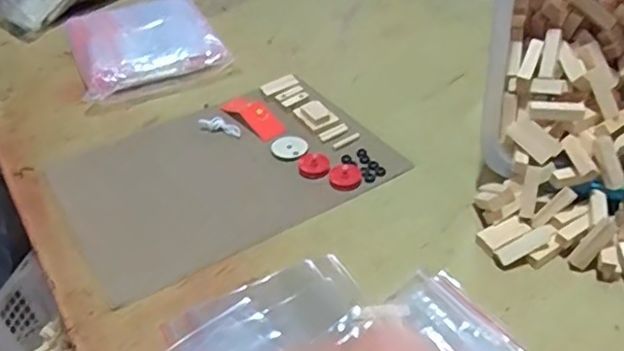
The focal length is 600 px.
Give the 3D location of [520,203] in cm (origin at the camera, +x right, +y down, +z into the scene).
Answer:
(16.6, 2.3, 47.9)

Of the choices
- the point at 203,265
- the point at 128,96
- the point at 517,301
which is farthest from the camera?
the point at 128,96

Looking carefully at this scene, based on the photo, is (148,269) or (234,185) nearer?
(148,269)

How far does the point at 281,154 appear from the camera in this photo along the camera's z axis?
0.587m

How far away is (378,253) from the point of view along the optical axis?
0.478 meters

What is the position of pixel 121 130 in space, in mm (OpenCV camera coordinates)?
(-203, -48, 644)

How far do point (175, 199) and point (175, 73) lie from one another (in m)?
0.231

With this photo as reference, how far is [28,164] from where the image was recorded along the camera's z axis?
605 millimetres

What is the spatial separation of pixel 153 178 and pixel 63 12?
0.460 m

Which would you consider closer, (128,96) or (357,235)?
(357,235)

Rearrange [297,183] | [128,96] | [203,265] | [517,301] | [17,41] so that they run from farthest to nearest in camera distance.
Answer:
1. [17,41]
2. [128,96]
3. [297,183]
4. [203,265]
5. [517,301]

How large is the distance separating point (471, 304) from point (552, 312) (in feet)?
0.186

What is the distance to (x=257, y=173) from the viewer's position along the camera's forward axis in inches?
22.06

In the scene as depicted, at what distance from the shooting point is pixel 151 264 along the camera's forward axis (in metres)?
0.484

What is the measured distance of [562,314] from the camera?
0.422 metres

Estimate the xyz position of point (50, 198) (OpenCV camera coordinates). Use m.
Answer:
(-0.241, 0.021, 0.555)

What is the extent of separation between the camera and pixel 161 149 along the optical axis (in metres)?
0.596

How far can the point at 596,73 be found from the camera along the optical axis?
1.551 ft

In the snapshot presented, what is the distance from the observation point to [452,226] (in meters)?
0.496

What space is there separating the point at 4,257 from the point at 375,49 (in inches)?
39.00

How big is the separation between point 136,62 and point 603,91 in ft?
1.629

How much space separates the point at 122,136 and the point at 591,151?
0.449 metres

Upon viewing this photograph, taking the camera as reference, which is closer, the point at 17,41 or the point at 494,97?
the point at 494,97
